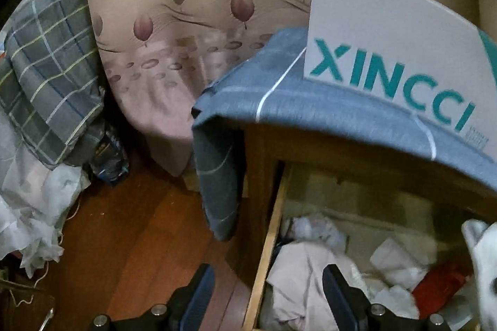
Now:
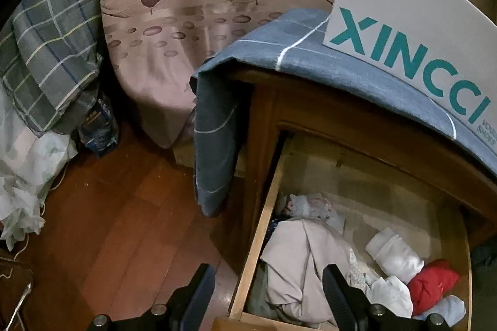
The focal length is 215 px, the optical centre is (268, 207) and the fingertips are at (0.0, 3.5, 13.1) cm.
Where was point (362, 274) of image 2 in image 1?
[366, 286]
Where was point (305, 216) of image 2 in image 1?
[306, 237]
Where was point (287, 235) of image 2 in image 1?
[290, 258]
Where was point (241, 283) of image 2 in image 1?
[251, 303]
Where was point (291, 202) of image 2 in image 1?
[294, 224]
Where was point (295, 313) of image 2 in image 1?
[299, 328]
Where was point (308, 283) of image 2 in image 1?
[311, 299]
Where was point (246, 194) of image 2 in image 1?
[253, 220]
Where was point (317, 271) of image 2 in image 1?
[319, 288]
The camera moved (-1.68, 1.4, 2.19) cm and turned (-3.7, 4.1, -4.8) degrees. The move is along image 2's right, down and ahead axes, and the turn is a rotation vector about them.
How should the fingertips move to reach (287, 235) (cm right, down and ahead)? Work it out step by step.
In image 1: (290, 258)
Lens distortion: small
With the camera's turn undone = (290, 258) rotated by (3.7, -4.1, 4.8) degrees = (271, 244)
Parallax in x = 271 - 287 = -16 px
Pixels from centre = 271 - 268 = 3 px
Depth = (focal length * move right - pixels from centre * move ahead) / parallax = (215 * (-1.68) - 3 * 2.19) / (-16) = (-361.2 - 6.57) / (-16) = -367.77 / (-16) = 23.0 cm
Right of the camera = (x - centre x) * depth / focal length = (287 - 268) * 23.0 / 215 = 2.0 cm
Down from the camera = (y - centre y) * depth / focal length = (235 - 207) * 23.0 / 215 = 3.0 cm
From the fingertips = (right, down, depth) - fingertips = (2.0, 3.0, 23.0) - (0.0, 3.5, 13.1) = (2.0, -0.5, 9.9) cm
Would the fingertips close on that exact spot? no
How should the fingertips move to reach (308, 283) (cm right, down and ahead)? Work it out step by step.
In image 1: (311, 299)
Lens distortion: small
With the camera's turn undone = (311, 299) rotated by (3.7, -4.1, 4.8) degrees = (287, 285)
Parallax in x = 287 - 308 = -21 px
Pixels from centre = 287 - 268 = 19 px
Depth = (focal length * move right - pixels from centre * move ahead) / parallax = (215 * (-1.68) - 19 * 2.19) / (-21) = (-361.2 - 41.61) / (-21) = -402.81 / (-21) = 19.2 cm
Right of the camera ~ 3.8 cm
Down from the camera ~ 7.1 cm
From the fingertips = (right, down, depth) - fingertips = (3.8, 7.1, 19.2) - (0.0, 3.5, 13.1) = (3.8, 3.6, 6.1) cm
Would the fingertips close on that exact spot? no
